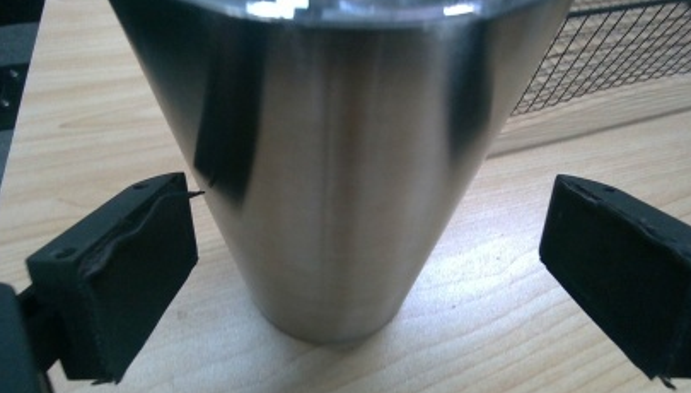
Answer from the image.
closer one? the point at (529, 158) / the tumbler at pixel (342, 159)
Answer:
The nearer one is the tumbler at pixel (342, 159).
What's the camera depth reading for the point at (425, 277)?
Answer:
Its depth is about 20 cm.
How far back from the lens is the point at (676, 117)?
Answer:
Looks like 28 cm.
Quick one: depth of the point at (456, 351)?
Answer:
That's 18 cm.
